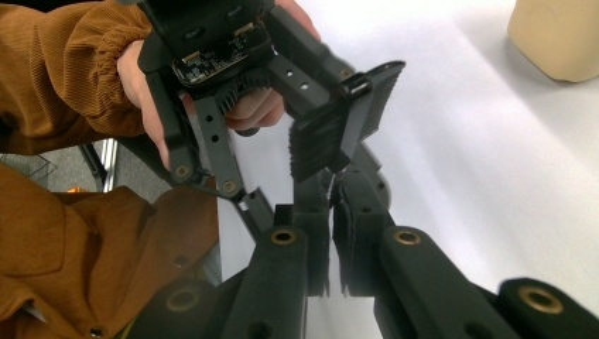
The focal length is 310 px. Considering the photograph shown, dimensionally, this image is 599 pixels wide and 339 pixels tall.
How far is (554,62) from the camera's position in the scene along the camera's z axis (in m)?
0.234

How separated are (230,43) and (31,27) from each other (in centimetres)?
25.4

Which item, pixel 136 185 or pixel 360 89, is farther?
pixel 136 185

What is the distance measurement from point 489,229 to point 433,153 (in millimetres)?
71

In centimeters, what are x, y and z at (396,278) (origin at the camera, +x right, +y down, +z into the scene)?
(2.0, 2.2, 6.1)

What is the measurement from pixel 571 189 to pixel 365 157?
0.604 ft

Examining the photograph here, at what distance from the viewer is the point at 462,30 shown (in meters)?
0.299

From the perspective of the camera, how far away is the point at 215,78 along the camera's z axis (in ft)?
0.493

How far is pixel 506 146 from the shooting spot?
23.8cm

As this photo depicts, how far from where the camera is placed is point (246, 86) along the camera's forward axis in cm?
16.3

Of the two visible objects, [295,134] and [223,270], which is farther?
[223,270]

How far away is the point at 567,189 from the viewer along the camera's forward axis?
212mm

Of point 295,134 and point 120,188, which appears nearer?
point 295,134

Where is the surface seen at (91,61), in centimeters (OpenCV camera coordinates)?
(-15.9, -8.2, 23.3)

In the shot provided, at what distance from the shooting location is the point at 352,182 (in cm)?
9.1

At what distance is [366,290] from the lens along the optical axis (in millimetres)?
81

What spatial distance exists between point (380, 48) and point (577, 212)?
0.218 metres
